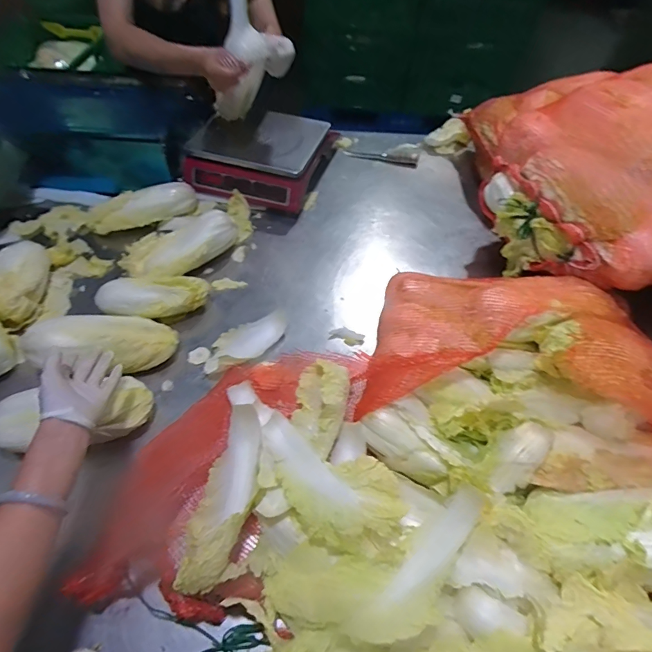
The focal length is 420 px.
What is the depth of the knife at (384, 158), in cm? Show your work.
Opposite edges: (342, 152), (417, 163)
Physical span across the line of sight ≈ 20.0 cm
Span in pixels = sqrt((417 - 342)^2 + (163 - 152)^2) = 76 px
Distance from the camera = focal length * physical span / span in pixels = 420 * 20.0 / 76 = 110.5 cm
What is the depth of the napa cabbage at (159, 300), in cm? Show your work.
Opposite edges: (94, 299), (208, 297)
Physical span across the line of sight ≈ 21.6 cm
Span in pixels = sqrt((208 - 94)^2 + (299 - 297)^2) = 114 px
Distance from the camera = focal length * physical span / span in pixels = 420 * 21.6 / 114 = 79.6 cm
